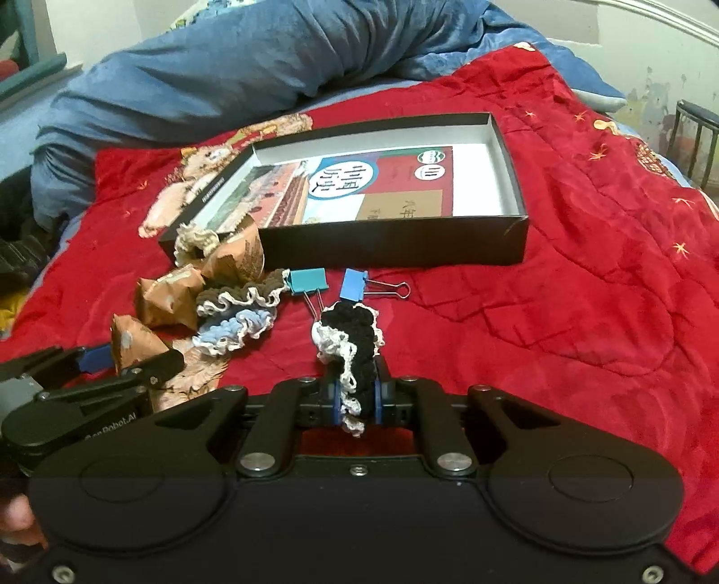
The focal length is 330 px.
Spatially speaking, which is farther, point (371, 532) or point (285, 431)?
point (285, 431)

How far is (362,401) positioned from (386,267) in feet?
0.46

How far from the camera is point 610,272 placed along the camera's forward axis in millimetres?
189

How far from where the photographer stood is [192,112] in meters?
0.58

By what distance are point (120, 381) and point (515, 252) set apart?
0.837ft

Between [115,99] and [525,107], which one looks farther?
[115,99]

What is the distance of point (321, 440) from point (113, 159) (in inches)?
28.41

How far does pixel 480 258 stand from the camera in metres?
0.21

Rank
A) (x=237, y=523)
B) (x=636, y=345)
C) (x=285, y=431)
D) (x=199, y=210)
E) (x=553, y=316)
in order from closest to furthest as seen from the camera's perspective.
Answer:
1. (x=237, y=523)
2. (x=285, y=431)
3. (x=636, y=345)
4. (x=553, y=316)
5. (x=199, y=210)

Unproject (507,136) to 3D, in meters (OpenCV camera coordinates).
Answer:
(0.183, -0.180, 0.353)

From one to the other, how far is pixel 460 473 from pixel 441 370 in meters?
0.13

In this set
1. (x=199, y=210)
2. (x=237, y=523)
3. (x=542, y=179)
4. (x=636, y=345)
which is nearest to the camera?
(x=237, y=523)

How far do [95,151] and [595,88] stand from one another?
3.382ft

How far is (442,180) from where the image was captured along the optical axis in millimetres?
302

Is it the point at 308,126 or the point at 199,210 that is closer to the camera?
the point at 199,210

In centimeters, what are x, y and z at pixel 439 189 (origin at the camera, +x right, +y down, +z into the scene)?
(7.4, -8.5, 29.1)

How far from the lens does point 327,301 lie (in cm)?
23.0

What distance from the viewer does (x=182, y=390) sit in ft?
0.63

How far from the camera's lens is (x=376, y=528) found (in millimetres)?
40

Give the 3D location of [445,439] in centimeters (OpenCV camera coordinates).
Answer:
(1.8, 3.3, 6.3)

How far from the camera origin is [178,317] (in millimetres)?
227

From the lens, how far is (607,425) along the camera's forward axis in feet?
0.36

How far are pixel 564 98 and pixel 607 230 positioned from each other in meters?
0.35
